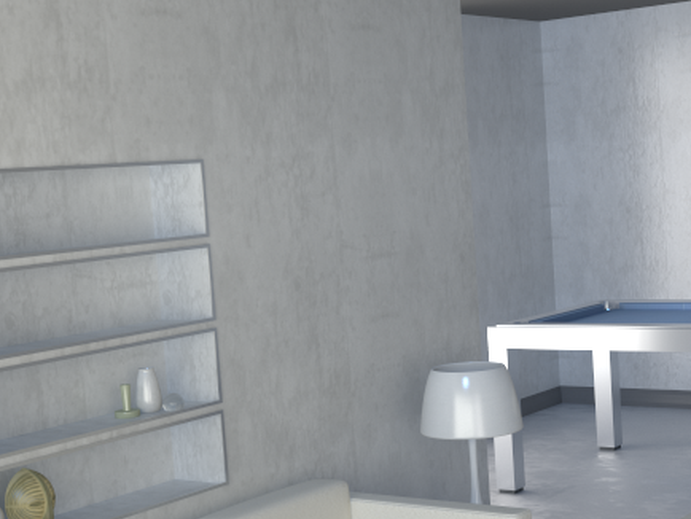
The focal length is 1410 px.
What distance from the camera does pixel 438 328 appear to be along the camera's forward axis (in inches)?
205

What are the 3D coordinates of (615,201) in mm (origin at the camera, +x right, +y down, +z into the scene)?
(1715, -367, 8986)

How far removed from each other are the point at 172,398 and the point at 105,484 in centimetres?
33

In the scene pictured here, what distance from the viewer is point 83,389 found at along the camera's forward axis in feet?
13.5

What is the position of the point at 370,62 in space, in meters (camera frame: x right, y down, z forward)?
(0.09, -0.68, 4.91)

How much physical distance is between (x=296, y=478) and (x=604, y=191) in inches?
196

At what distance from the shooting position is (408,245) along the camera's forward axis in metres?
5.07

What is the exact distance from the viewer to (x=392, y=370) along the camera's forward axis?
4.98m

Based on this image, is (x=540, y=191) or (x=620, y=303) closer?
(x=620, y=303)

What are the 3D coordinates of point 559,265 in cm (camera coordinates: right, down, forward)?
(141, 4, 927)

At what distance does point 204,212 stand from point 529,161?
202 inches

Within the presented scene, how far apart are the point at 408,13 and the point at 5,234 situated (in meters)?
1.86

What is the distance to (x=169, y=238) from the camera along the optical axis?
409 centimetres

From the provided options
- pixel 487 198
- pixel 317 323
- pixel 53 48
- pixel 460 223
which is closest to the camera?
pixel 53 48

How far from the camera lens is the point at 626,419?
8.58 meters

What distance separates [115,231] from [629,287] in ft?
17.7

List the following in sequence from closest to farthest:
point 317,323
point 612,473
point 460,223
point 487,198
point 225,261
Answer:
point 225,261 → point 317,323 → point 460,223 → point 612,473 → point 487,198

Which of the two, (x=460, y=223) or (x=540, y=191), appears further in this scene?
(x=540, y=191)

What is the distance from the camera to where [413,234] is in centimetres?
510

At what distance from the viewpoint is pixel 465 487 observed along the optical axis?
211 inches

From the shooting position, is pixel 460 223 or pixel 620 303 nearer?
pixel 460 223

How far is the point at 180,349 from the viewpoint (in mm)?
4329

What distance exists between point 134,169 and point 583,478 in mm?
3595
